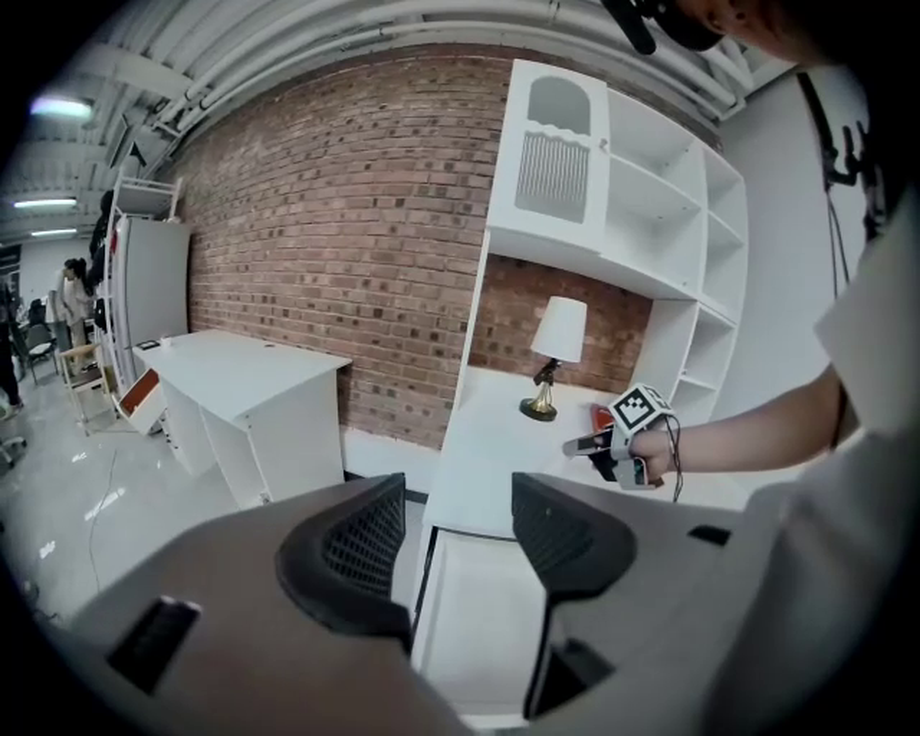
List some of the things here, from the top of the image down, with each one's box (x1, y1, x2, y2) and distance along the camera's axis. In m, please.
white table lamp: [519, 296, 586, 421]; 0.578 m
red object: [591, 404, 614, 433]; 0.679 m

